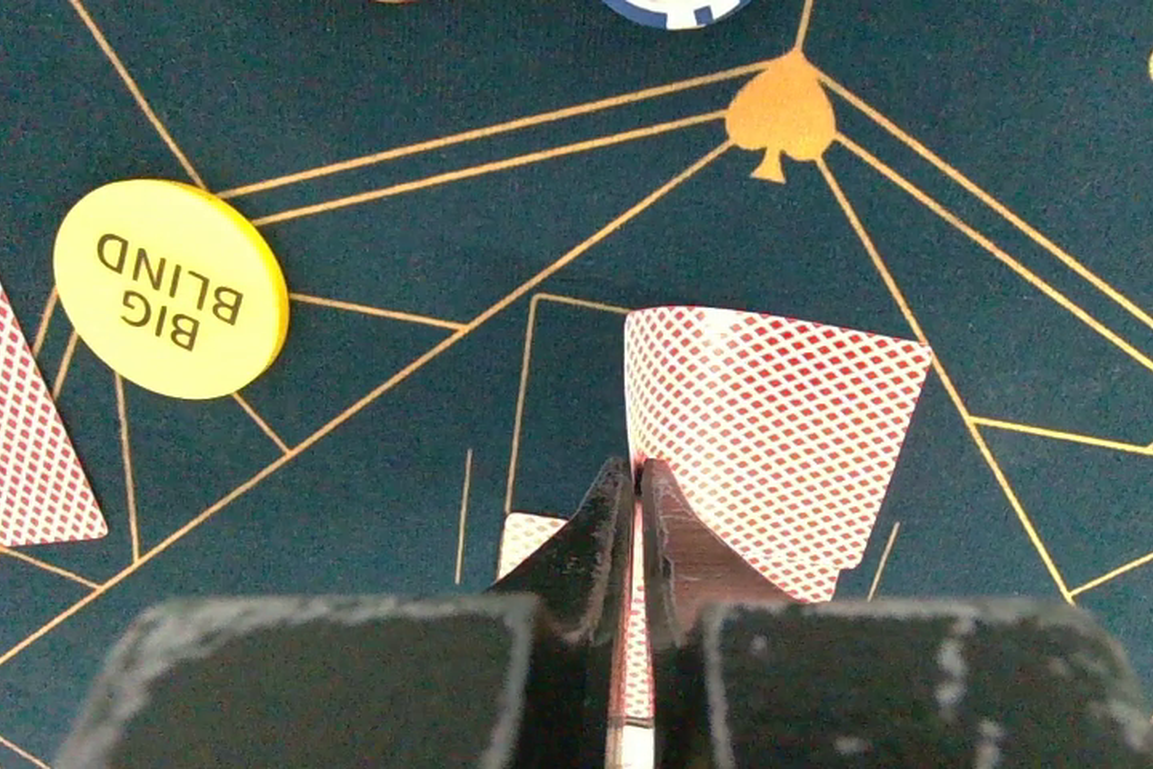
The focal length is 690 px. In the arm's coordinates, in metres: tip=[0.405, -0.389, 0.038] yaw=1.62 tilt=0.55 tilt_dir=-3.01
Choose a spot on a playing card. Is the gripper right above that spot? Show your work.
Playing card: at (28, 492)
Going straight down, the gripper lands at: (641, 436)
Error right in the picture ≈ -0.161 m
Error up in the picture ≈ -0.019 m
Picture right, in the arm's axes = (cos(yaw), sin(yaw)) = (cos(1.62), sin(1.62)) = (-0.049, 0.999)
Picture up, in the arm's axes = (-sin(yaw), cos(yaw)) = (-0.999, -0.049)
Move = error right × picture right + error up × picture up = -0.161 × (-0.049, 0.999) + (-0.019) × (-0.999, -0.049) = (0.027, -0.160) m
Target = tip + move = (0.405, -0.389) + (0.027, -0.160) = (0.432, -0.549) m
Distance to move = √(0.027² + (-0.160)²) = 0.162 m
Lined up (within 0.02 m)? 0.162 ≥ 0.02, so no
